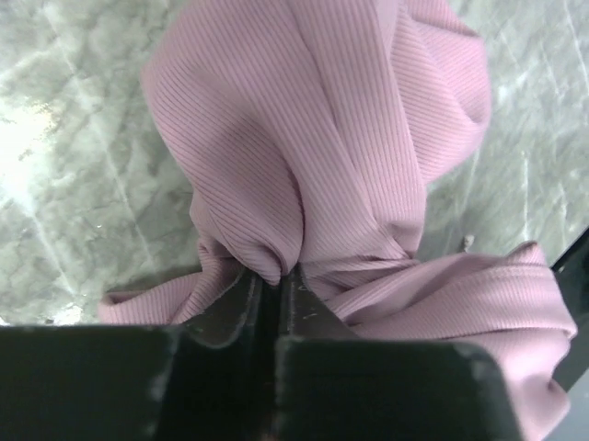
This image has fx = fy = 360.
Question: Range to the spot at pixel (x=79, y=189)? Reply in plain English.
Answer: The depth of the spot at pixel (x=79, y=189) is 12.2 centimetres.

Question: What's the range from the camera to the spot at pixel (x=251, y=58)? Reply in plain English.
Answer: From the lens, the spot at pixel (x=251, y=58) is about 9.7 centimetres away.

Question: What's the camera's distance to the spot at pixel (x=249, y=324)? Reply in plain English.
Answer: The z-distance from the camera to the spot at pixel (x=249, y=324) is 7.9 centimetres.

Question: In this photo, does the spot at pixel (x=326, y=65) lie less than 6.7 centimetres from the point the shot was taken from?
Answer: No

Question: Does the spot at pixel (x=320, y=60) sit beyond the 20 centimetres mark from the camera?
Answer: No

